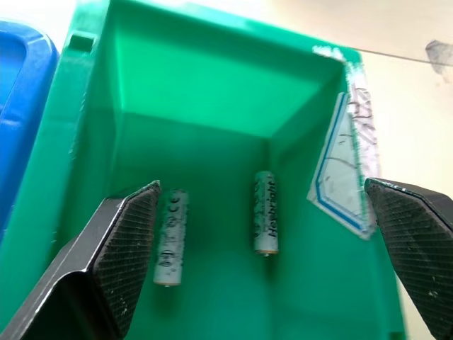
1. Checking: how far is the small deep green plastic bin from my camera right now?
18.5 centimetres
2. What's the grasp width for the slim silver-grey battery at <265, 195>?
1.4 centimetres
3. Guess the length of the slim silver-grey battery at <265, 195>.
5.3 centimetres
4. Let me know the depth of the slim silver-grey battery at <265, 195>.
17.9 centimetres
